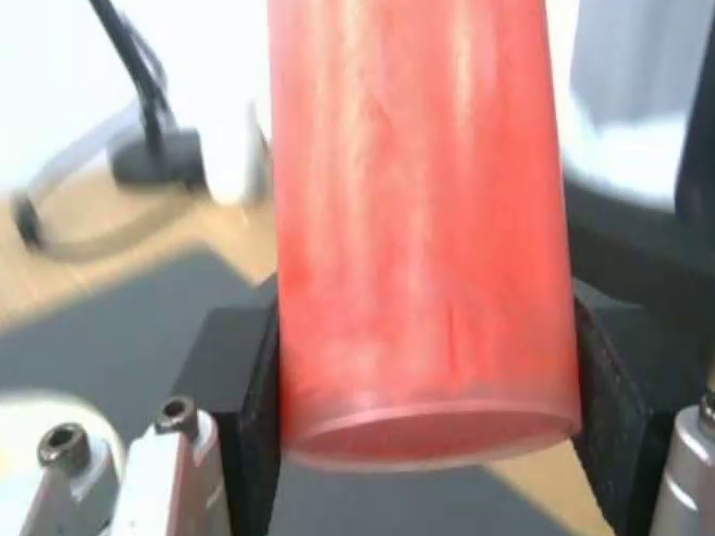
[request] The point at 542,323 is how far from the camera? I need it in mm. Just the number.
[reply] 93
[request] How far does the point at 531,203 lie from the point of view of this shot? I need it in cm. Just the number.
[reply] 9.6
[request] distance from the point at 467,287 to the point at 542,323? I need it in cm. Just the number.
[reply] 1.6
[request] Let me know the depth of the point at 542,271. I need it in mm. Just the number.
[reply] 96
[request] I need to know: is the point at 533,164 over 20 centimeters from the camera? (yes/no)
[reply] No.
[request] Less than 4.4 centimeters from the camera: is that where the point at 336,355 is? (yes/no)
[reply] No.
